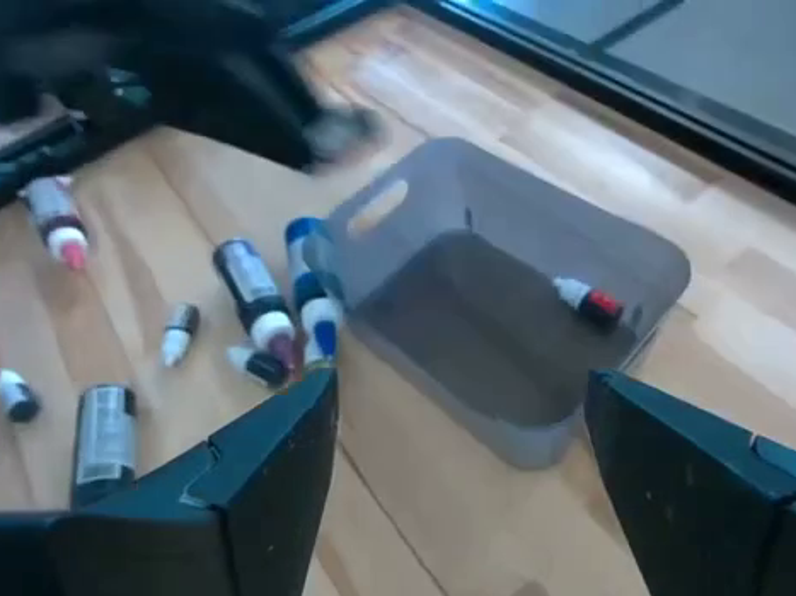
1. Would the bottle near (x=237, y=261) make it through a 0.02m-wide passage?
(A) No
(B) Yes
A
2. Give the depth of the bottle near (x=237, y=261) relative to the camera.
(A) 0.108m
(B) 0.408m
(C) 0.210m
B
